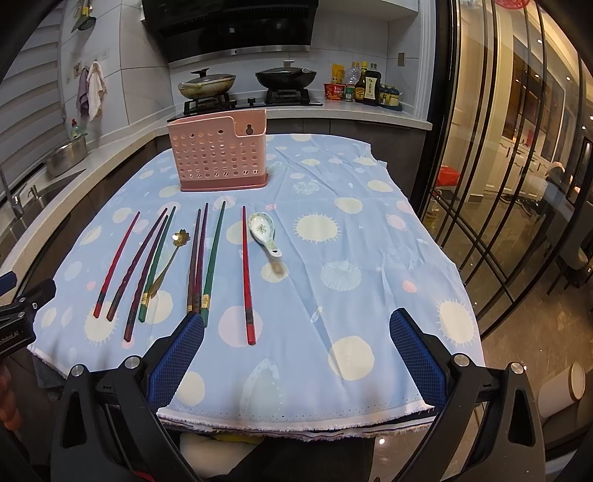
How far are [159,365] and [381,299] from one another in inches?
9.14

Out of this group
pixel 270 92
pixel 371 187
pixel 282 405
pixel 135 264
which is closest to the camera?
pixel 282 405

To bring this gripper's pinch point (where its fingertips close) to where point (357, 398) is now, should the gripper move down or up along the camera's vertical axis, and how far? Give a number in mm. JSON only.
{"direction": "down", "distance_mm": 95}

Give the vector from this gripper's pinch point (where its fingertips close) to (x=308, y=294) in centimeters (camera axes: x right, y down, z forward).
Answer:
(1.1, 1.3, 12.3)

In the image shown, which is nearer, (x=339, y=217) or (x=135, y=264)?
(x=135, y=264)

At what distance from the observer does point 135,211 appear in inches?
14.76

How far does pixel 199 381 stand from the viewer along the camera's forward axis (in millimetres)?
174

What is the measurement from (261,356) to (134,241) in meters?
0.286

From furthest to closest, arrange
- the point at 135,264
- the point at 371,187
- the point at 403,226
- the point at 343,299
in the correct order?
the point at 371,187, the point at 403,226, the point at 135,264, the point at 343,299

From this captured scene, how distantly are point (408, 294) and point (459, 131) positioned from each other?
1317 millimetres

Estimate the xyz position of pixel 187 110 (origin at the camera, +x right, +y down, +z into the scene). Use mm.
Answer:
(-576, -727, 940)

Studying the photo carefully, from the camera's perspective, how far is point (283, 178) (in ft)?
1.487

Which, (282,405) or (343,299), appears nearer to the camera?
(282,405)

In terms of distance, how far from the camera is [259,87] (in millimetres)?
1187

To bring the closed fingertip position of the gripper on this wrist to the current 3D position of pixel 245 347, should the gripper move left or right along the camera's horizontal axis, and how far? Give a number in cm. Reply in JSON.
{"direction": "left", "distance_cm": 5.2}

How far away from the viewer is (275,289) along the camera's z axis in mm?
256

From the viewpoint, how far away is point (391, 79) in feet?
3.614

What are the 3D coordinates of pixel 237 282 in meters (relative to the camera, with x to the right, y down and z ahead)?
(-0.071, 0.039, 0.263)

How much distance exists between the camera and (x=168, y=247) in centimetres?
30.3

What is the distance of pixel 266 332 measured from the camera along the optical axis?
217mm

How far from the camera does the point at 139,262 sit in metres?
0.279

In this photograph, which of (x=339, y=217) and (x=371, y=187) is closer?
(x=339, y=217)

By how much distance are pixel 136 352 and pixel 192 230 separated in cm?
20.3

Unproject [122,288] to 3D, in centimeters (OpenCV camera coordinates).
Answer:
(-23.8, 5.3, 24.3)

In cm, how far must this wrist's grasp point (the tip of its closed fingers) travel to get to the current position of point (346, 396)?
11.0

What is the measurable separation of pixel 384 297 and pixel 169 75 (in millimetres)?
1697

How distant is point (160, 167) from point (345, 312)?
0.608m
